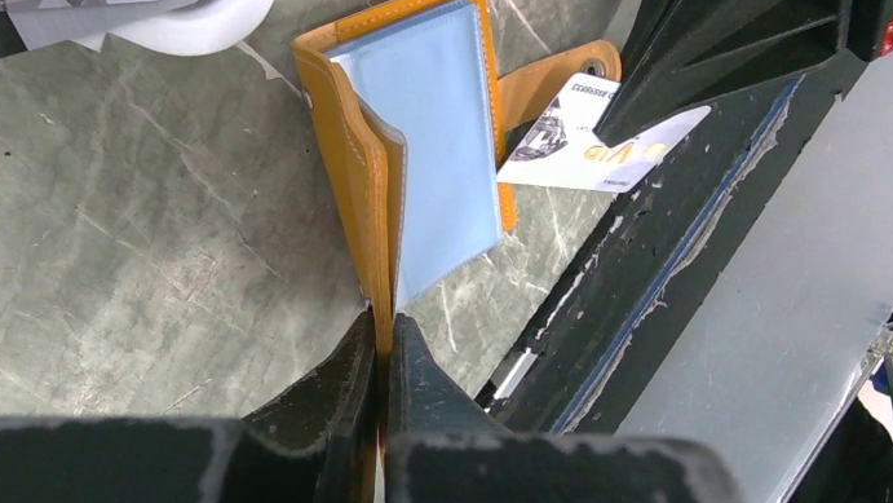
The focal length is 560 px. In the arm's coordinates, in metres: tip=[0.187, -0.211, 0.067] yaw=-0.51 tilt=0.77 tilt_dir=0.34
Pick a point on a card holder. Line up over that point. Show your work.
Card holder: at (371, 148)
Going straight down, the gripper lands at: (304, 260)
Error right in the picture: about -0.013 m (measured parallel to the ground, though from here the point appears right of the landing spot)
Error up in the picture: about 0.050 m
Picture right, in the arm's axes = (cos(yaw), sin(yaw)) = (cos(-0.51), sin(-0.51)) = (0.873, -0.488)
Picture up, in the arm's axes = (-sin(yaw), cos(yaw)) = (0.488, 0.873)
Move = error right * picture right + error up * picture up = -0.013 * (0.873, -0.488) + 0.050 * (0.488, 0.873) = (0.013, 0.050) m
Goal = tip + move = (0.187, -0.211) + (0.013, 0.050) = (0.200, -0.161) m
Length of the move = sqrt(0.013^2 + 0.050^2) = 0.052 m
Lined up before the move (within 0.02 m)? 0.052 >= 0.02, so no
